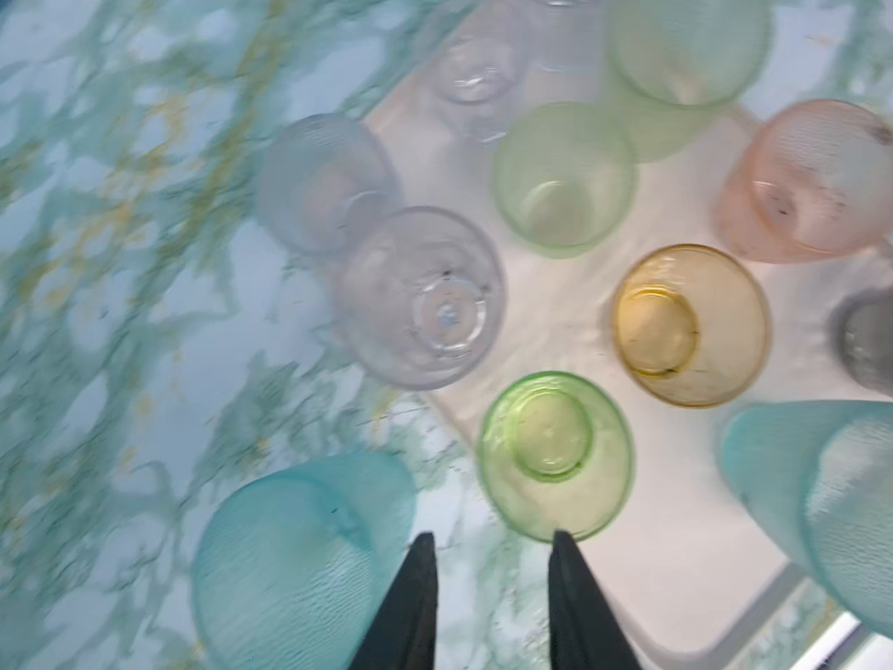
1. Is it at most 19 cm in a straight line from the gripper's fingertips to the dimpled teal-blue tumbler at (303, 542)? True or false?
True
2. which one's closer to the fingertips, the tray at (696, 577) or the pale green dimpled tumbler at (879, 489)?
The pale green dimpled tumbler
